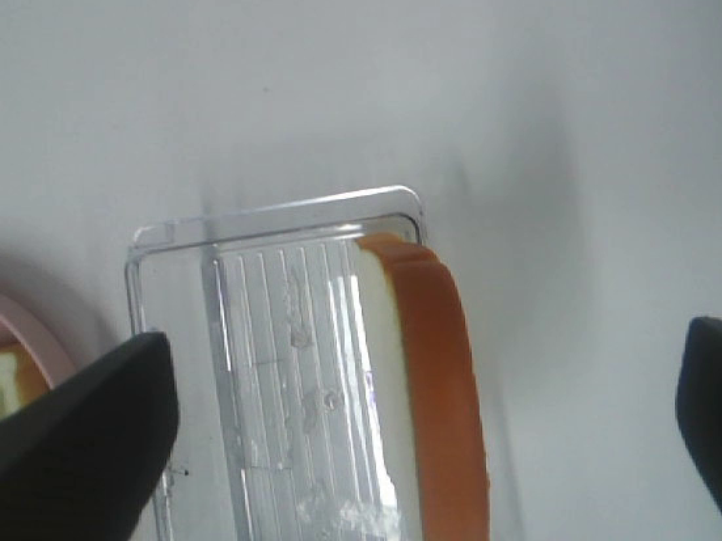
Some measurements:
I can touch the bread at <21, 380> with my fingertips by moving 192 millimetres left, 126 millimetres down and 176 millimetres forward.
